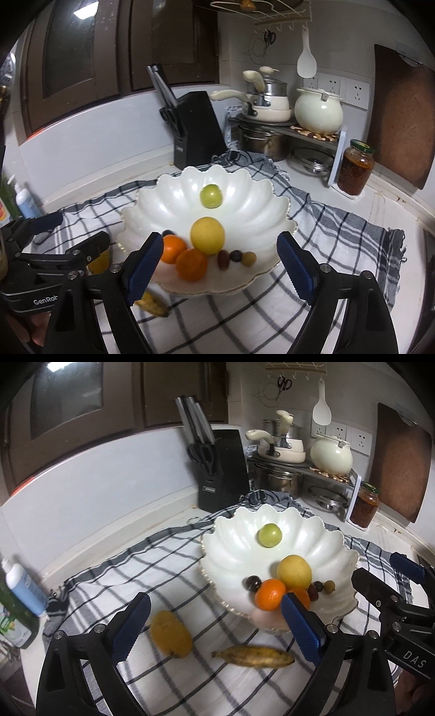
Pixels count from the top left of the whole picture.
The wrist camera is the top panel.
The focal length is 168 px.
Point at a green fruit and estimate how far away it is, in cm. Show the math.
Position in the image: (211, 196)
Edge pixels: (211, 183), (211, 208)
Apparent size = 208 − 183 = 25 px
Physical size ≈ 4.9 cm
Distance = focal length × physical size ÷ apparent size = 168 × 4.9 ÷ 25 = 32.9 cm
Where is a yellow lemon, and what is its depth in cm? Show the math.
Position in the image: (207, 235)
Edge pixels: (192, 225), (223, 244)
Apparent size = √((223 − 192)² + (244 − 225)²) = 36 px
Physical size ≈ 5.5 cm
Distance = focal length × physical size ÷ apparent size = 168 × 5.5 ÷ 36 = 25.7 cm
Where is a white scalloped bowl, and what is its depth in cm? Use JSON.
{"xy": [244, 191], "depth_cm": 35.0}
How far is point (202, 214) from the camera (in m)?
0.340
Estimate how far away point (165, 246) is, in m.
0.222
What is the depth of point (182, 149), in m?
0.471
